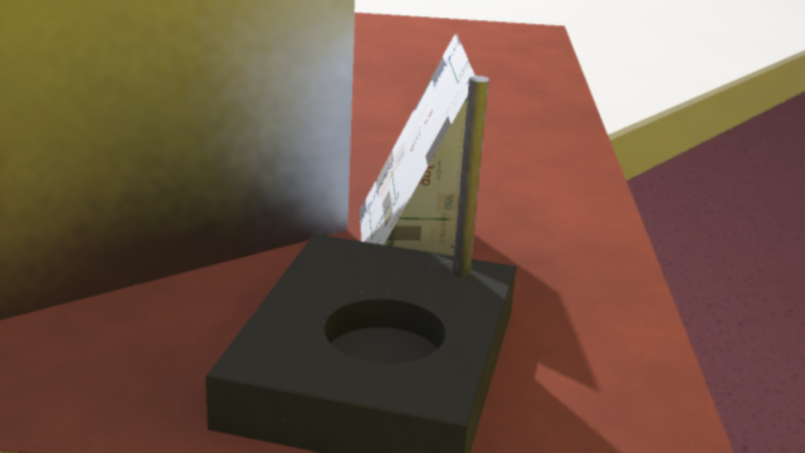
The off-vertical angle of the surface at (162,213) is 0°.
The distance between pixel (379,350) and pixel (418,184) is 6cm.
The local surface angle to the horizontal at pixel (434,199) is 90°.
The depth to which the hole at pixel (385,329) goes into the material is 1cm.
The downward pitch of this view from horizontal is 26°.
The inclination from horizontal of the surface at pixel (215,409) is 90°.
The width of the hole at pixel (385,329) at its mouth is 3cm.
